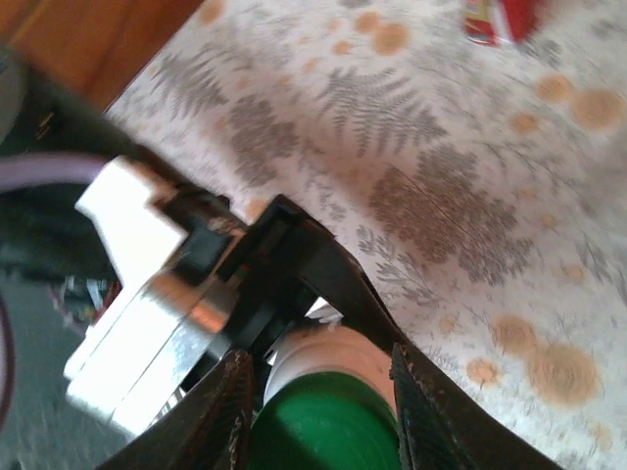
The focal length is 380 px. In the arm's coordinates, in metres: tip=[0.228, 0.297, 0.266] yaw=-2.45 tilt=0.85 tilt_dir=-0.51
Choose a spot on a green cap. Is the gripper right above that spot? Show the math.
Green cap: pixel (323, 435)
Spot straight below the gripper: (328, 365)
Error right in the image ≈ 0.002 m
Error up in the image ≈ -0.015 m
Image right, in the arm's axes = (cos(yaw), sin(yaw)) = (cos(-2.45), sin(-2.45)) = (-0.770, -0.638)
Image up, in the arm's axes = (-sin(yaw), cos(yaw)) = (0.638, -0.770)
Move = error right * image right + error up * image up = 0.002 * (-0.770, -0.638) + (-0.015) * (0.638, -0.770) = (-0.011, 0.010) m
Target = tip + move = (0.228, 0.297) + (-0.011, 0.010) = (0.217, 0.307) m
Length of the move = sqrt((-0.011)^2 + 0.010^2) = 0.015 m
Lined up (within 0.02 m)? 0.015 < 0.02, so yes
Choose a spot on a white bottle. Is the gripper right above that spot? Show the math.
White bottle: pixel (338, 347)
Spot straight below the gripper: (328, 365)
Error right in the image ≈ -0.005 m (measured parallel to the ground, though from here the point appears right of the landing spot)
Error up in the image ≈ 0.005 m
Image right, in the arm's axes = (cos(yaw), sin(yaw)) = (cos(-2.45), sin(-2.45)) = (-0.770, -0.638)
Image up, in the arm's axes = (-sin(yaw), cos(yaw)) = (0.638, -0.770)
Move = error right * image right + error up * image up = -0.005 * (-0.770, -0.638) + 0.005 * (0.638, -0.770) = (0.007, -0.001) m
Target = tip + move = (0.228, 0.297) + (0.007, -0.001) = (0.235, 0.296) m
Length of the move = sqrt(0.007^2 + (-0.001)^2) = 0.007 m
Lined up (within 0.02 m)? 0.007 < 0.02, so yes
